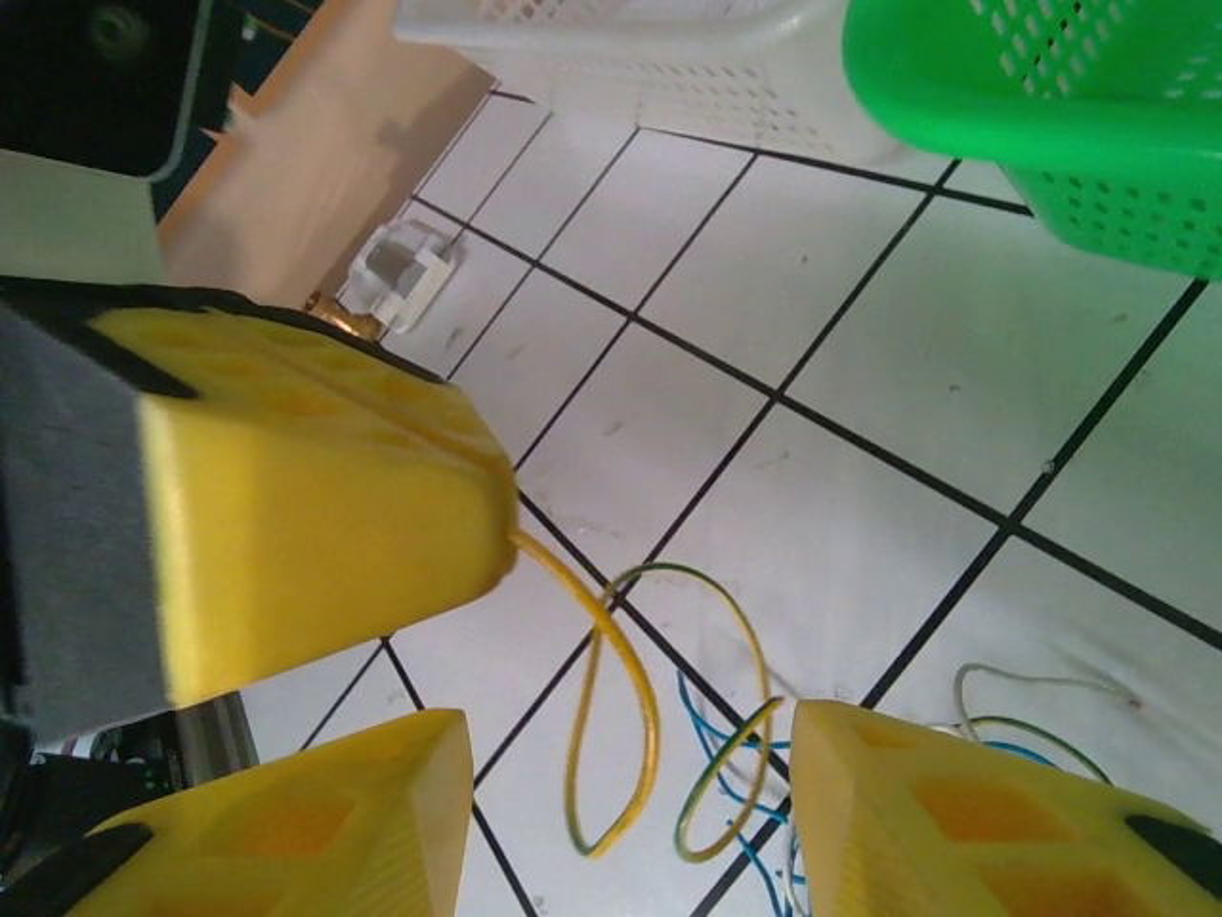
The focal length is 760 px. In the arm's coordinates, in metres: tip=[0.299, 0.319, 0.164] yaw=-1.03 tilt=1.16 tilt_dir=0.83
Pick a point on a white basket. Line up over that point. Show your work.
White basket: pixel (694, 90)
Where the gripper would land: (948, 866)
Gap right in the image: about -0.011 m
Gap up in the image: about 0.279 m
Image right, in the arm's axes = (cos(yaw), sin(yaw)) = (cos(-1.03), sin(-1.03)) = (0.515, -0.857)
Image up, in the arm's axes = (-sin(yaw), cos(yaw)) = (0.857, 0.515)
Move = gap right * image right + gap up * image up = -0.011 * (0.515, -0.857) + 0.279 * (0.857, 0.515) = (0.233, 0.153) m
Target = tip + move = (0.299, 0.319) + (0.233, 0.153) = (0.532, 0.472) m
Length of the move = sqrt(0.233^2 + 0.153^2) = 0.279 m
Lined up to begin with (within 0.02 m)? 0.279 >= 0.02, so no
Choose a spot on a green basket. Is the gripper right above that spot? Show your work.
Green basket: pixel (1079, 75)
Where the gripper would land: (948, 866)
Gap right in the image: about 0.109 m
Gap up in the image: about 0.225 m
Image right, in the arm's axes = (cos(yaw), sin(yaw)) = (cos(-1.03), sin(-1.03)) = (0.515, -0.857)
Image up, in the arm's axes = (-sin(yaw), cos(yaw)) = (0.857, 0.515)
Move = gap right * image right + gap up * image up = 0.109 * (0.515, -0.857) + 0.225 * (0.857, 0.515) = (0.249, 0.022) m
Target = tip + move = (0.299, 0.319) + (0.249, 0.022) = (0.548, 0.341) m
Length of the move = sqrt(0.249^2 + 0.022^2) = 0.250 m
Lined up (within 0.02 m)? 0.250 >= 0.02, so no
